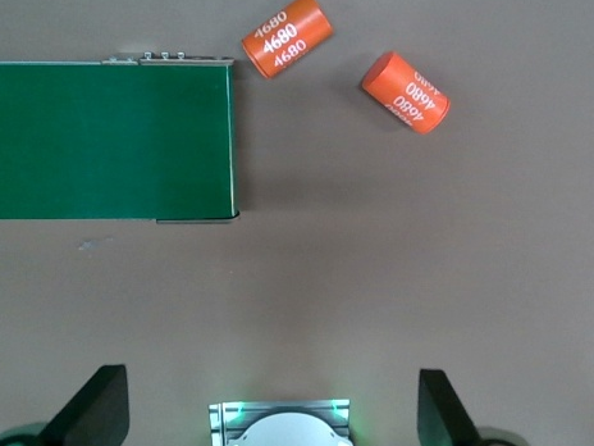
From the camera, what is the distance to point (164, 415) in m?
0.713

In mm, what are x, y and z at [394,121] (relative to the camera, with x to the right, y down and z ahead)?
(107, -111, 535)

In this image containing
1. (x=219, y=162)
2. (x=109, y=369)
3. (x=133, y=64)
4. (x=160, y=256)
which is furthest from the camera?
(x=160, y=256)

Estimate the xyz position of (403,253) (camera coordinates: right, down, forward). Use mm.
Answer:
(132, 37, 609)

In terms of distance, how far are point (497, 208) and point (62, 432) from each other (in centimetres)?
55.7

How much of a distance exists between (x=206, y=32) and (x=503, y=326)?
52.4cm

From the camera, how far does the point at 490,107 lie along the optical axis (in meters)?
0.531

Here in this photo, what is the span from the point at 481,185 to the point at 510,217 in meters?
0.059

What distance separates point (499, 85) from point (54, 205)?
1.559ft

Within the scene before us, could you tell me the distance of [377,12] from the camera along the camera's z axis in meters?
0.484

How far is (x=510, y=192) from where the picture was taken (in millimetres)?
577

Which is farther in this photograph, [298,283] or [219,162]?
[298,283]

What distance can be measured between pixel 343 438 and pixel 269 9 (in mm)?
592

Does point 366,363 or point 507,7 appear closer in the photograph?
point 507,7

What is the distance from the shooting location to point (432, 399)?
0.431 feet

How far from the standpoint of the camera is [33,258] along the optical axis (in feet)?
1.947

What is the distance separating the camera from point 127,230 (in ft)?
1.907

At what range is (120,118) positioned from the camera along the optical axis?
454 mm

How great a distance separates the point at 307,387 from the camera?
69.8 centimetres

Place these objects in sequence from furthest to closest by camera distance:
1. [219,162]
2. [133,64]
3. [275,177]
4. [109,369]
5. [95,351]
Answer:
[95,351], [275,177], [219,162], [133,64], [109,369]

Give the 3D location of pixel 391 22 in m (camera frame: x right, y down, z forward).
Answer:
(0.095, -0.203, 0.489)

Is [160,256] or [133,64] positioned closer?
[133,64]

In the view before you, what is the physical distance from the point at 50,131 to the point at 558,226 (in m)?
0.575
